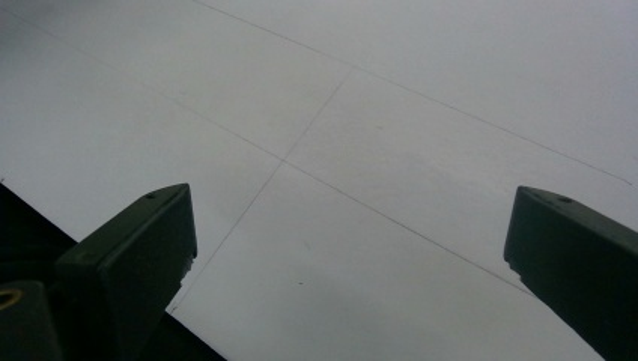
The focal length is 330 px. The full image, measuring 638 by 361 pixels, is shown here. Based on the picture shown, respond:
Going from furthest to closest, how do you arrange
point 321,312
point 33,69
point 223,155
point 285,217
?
point 33,69 → point 223,155 → point 285,217 → point 321,312

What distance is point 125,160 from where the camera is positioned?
0.718 ft

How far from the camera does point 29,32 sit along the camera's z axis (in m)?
0.277

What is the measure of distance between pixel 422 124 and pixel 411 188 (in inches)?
1.91

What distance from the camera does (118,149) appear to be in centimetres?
22.3

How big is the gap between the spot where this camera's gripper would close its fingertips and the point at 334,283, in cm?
8.4

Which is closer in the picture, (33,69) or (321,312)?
(321,312)

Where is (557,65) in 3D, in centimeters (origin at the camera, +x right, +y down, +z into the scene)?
(17.3, -8.3, 23.5)

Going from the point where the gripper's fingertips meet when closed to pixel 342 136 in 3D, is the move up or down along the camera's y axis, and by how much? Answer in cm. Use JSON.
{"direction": "up", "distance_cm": 3.6}

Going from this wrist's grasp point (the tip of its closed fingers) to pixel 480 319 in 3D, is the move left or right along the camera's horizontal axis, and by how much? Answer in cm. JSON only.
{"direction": "right", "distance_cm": 7.5}

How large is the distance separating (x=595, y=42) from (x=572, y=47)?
0.017 m

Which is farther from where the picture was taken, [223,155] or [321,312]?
[223,155]

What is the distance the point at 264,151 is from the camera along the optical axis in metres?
0.217

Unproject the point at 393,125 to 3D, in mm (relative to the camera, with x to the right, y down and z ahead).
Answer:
(50, -37, 220)

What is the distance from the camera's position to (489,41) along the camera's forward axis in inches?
9.77

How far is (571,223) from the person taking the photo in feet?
0.242

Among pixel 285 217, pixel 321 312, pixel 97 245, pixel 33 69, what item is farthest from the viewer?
pixel 33 69

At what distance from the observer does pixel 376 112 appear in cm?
22.6

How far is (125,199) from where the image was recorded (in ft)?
0.677

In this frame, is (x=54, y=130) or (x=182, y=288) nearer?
(x=182, y=288)

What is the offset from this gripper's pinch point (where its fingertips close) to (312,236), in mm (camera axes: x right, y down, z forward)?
(-12, 27, 79)

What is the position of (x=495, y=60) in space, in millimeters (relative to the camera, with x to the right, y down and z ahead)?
(131, -88, 239)

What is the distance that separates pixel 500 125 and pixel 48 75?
33.7 centimetres

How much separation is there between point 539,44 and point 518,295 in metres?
0.188

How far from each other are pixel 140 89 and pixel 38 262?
13.2cm

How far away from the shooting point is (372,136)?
218mm

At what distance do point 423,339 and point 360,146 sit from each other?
11.7cm
